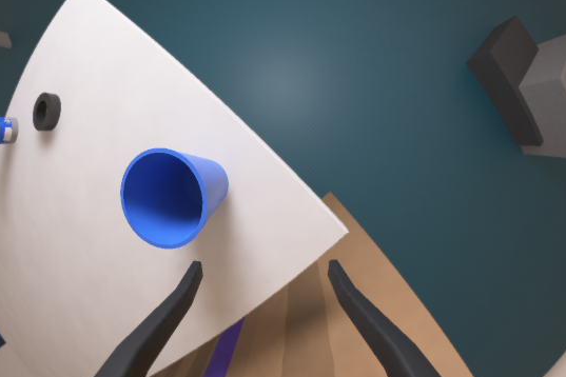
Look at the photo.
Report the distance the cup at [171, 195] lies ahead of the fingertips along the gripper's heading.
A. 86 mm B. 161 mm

A

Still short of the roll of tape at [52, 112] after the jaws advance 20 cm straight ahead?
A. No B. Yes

A

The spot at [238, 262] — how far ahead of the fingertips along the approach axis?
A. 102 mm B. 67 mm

A

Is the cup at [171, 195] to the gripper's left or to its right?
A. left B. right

A

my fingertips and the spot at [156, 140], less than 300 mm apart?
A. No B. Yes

B

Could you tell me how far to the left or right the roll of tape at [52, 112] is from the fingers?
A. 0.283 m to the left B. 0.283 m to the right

A

